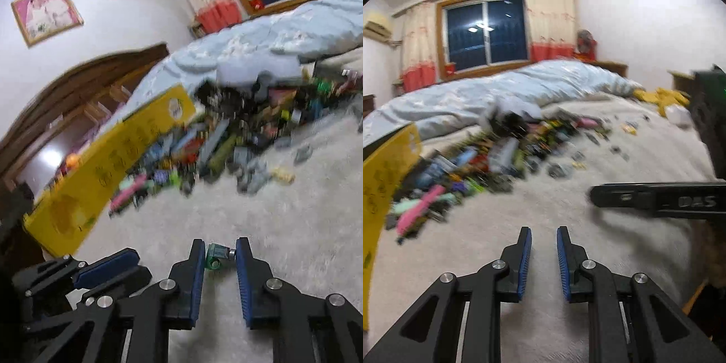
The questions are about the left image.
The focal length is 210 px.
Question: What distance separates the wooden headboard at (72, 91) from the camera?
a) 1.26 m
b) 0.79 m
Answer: a)

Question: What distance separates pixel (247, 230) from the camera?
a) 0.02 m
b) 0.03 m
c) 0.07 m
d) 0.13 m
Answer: d)

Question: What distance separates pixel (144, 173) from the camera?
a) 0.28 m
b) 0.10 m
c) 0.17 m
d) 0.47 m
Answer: a)

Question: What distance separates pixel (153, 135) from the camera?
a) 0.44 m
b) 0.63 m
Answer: a)

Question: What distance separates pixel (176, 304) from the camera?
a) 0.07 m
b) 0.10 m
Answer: a)

